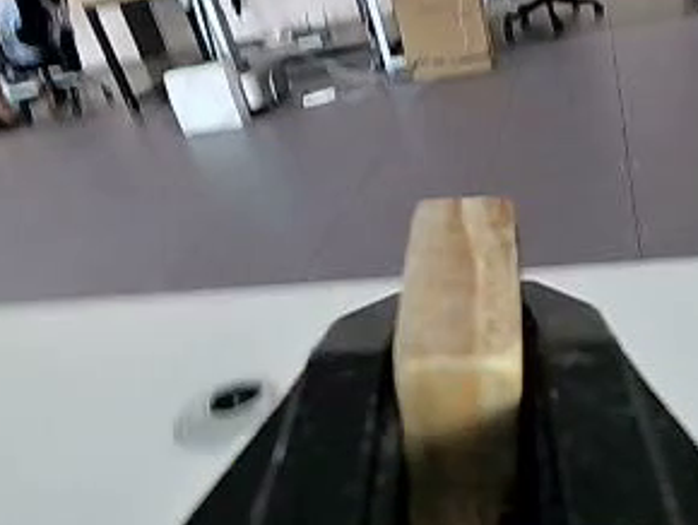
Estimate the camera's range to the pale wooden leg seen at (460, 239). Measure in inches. Around 3.6 in.
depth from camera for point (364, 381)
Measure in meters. Around 0.075 m.
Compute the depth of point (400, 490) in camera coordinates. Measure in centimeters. Around 7.1 cm.
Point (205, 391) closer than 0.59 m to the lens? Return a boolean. True
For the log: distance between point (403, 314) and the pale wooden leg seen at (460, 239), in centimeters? Around 1.7 cm.
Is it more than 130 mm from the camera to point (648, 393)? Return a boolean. False
